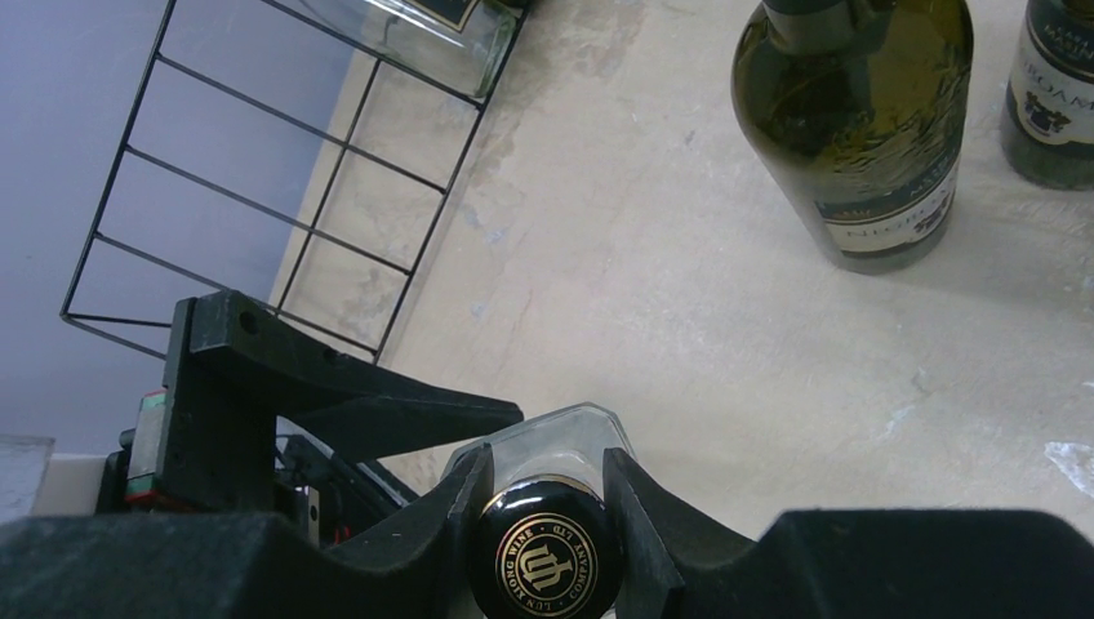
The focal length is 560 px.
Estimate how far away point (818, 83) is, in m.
0.17
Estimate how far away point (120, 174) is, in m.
0.58
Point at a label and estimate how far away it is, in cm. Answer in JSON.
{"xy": [879, 225], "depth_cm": 24.4}
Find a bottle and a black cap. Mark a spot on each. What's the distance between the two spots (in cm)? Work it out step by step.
Bottle: pixel (853, 67), depth ≈ 15.9 cm
Black cap: pixel (545, 551), depth ≈ 10.0 cm
Offset across the image ≈ 14.3 cm
Depth offset = 15.9 - 10.0 = 5.9 cm
Total distance = √(offset across the image² + depth offset²) = √(14.3² + 5.9²) = 15.5 cm
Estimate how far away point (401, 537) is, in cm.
8.0
